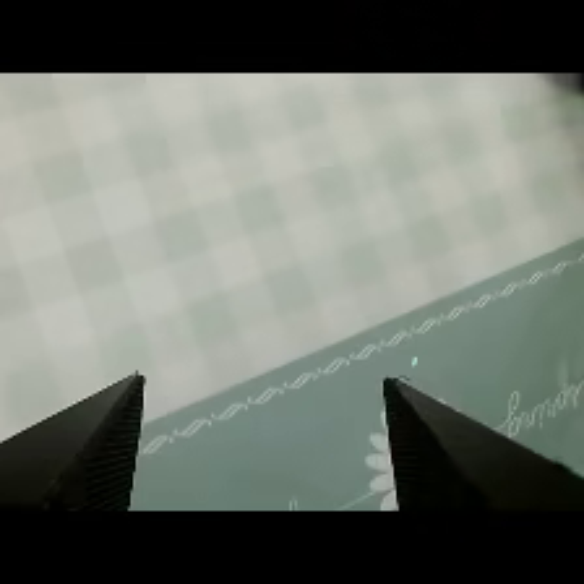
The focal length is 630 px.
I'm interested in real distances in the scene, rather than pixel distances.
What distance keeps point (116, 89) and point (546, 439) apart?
511 mm

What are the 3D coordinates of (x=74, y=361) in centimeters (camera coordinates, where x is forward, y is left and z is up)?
(49.9, 15.8, -4.7)

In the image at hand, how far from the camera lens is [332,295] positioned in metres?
0.566

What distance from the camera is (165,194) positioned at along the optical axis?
0.535 meters

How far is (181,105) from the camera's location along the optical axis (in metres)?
0.546

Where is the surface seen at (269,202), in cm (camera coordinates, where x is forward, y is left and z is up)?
(56.0, 0.2, 8.9)

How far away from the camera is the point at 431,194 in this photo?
1.995 ft

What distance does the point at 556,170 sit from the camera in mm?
655

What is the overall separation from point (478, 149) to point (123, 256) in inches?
14.43

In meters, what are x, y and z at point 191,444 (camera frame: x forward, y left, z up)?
(0.513, 0.066, -0.117)

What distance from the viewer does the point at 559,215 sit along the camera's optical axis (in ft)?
2.128

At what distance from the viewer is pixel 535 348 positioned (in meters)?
0.617

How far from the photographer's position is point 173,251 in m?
0.531

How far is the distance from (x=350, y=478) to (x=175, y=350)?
187mm

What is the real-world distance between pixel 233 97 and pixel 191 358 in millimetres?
235

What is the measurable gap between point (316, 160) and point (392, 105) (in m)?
0.100

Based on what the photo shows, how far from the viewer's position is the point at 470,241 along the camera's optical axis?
0.614 meters

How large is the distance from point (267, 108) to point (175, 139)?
90 mm
